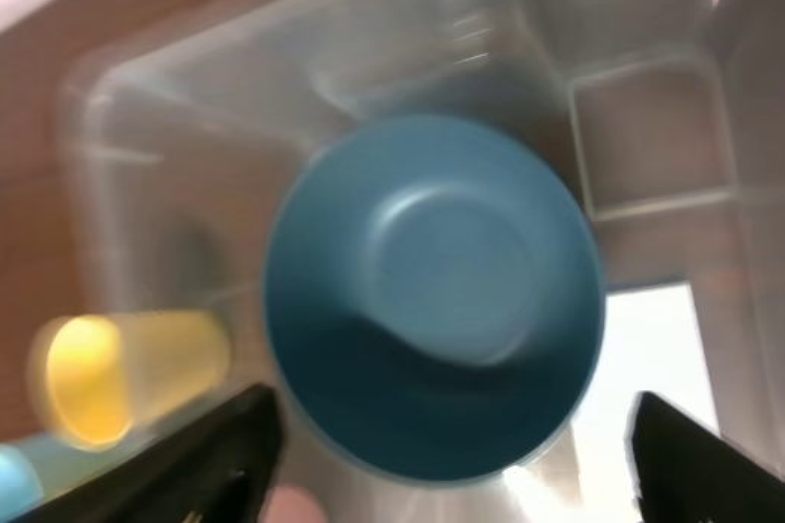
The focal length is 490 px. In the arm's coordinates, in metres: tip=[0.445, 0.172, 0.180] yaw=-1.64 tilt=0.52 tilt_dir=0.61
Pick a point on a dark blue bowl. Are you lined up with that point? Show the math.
Dark blue bowl: pixel (434, 281)
Spot straight below the gripper: (567, 304)
Error right in the picture ≈ -0.071 m
Error up in the picture ≈ 0.012 m
Picture right, in the arm's axes = (cos(yaw), sin(yaw)) = (cos(-1.64), sin(-1.64)) = (-0.069, -0.998)
Picture up, in the arm's axes = (-sin(yaw), cos(yaw)) = (0.998, -0.069)
Move = error right * picture right + error up * picture up = -0.071 * (-0.069, -0.998) + 0.012 * (0.998, -0.069) = (0.017, 0.070) m
Goal = tip + move = (0.445, 0.172) + (0.017, 0.070) = (0.462, 0.242) m
Length of the move = sqrt(0.017^2 + 0.070^2) = 0.072 m
Lined up (within 0.02 m)? 0.072 >= 0.02, so no
